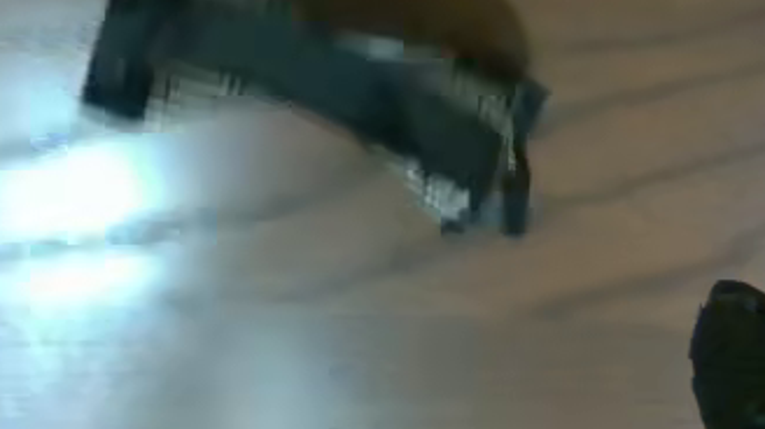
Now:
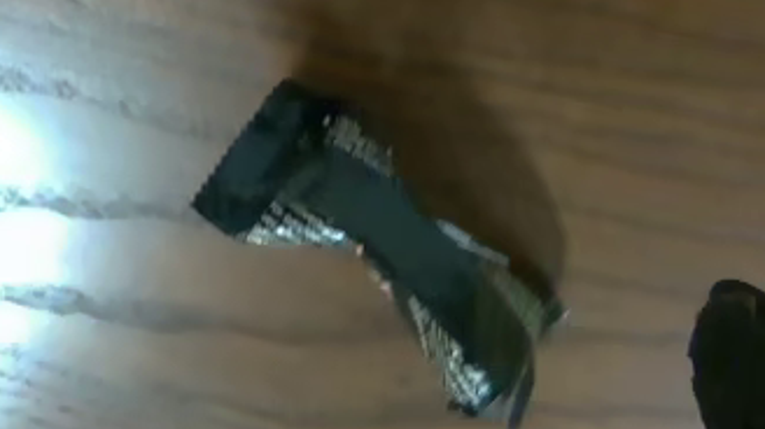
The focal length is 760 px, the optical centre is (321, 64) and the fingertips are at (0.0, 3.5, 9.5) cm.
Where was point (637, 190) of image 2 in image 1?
out of view
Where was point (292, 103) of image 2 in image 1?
out of view
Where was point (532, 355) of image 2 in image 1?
[514, 148]
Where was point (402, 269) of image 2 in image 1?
[310, 99]
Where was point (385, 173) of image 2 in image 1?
[257, 8]
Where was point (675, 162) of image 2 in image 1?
out of view
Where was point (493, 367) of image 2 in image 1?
[461, 173]
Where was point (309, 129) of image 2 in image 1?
out of view
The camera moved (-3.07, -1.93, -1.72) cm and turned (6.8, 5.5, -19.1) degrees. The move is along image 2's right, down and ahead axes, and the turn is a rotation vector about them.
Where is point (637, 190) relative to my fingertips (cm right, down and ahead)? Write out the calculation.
Same point in image 1: out of view, so can't triangulate
Estimated depth ~ 15.8 cm
Right of the camera = (x - centre x) * depth / focal length = (637 - 321) * 15.8 / 760 = 6.6 cm
Down from the camera = (y - centre y) * depth / focal length = (190 - 64) * 15.8 / 760 = 2.6 cm
From the fingertips = (right, down, depth) - fingertips = (6.6, 2.6, 15.8) - (0.0, 3.5, 9.5) = (6.6, -0.9, 6.3) cm
Between the fingers? no
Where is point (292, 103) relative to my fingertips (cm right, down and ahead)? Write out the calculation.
Same point in image 1: out of view, so can't triangulate
Estimated depth ~ 14.0 cm
Right of the camera = (x - centre x) * depth / focal length = (292 - 321) * 14.0 / 760 = -0.5 cm
Down from the camera = (y - centre y) * depth / focal length = (103 - 64) * 14.0 / 760 = 0.7 cm
From the fingertips = (right, down, depth) - fingertips = (-0.5, 0.7, 14.0) - (0.0, 3.5, 9.5) = (-0.5, -2.8, 4.5) cm
Between the fingers? no
